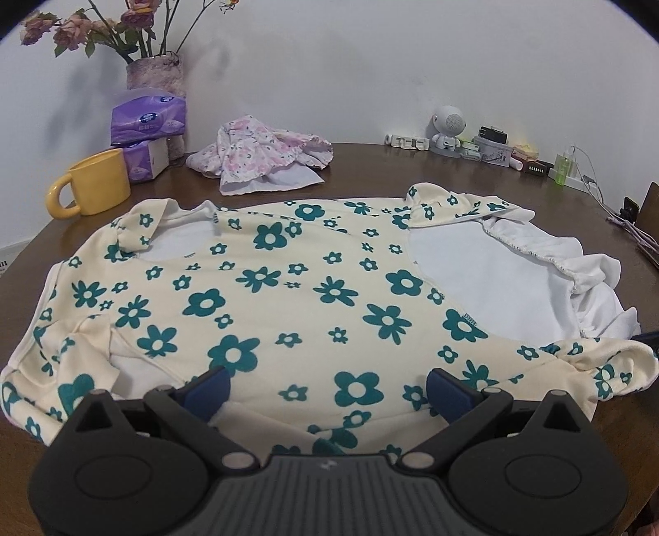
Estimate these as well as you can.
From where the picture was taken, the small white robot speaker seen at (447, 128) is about 63.7cm away.
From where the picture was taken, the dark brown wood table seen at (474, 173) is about 55.9cm away.
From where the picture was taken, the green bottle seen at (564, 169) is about 65.8cm away.
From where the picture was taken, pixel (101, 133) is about 52.0cm away.
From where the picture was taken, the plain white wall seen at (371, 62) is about 56.6cm away.
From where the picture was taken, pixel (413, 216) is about 31.4cm away.
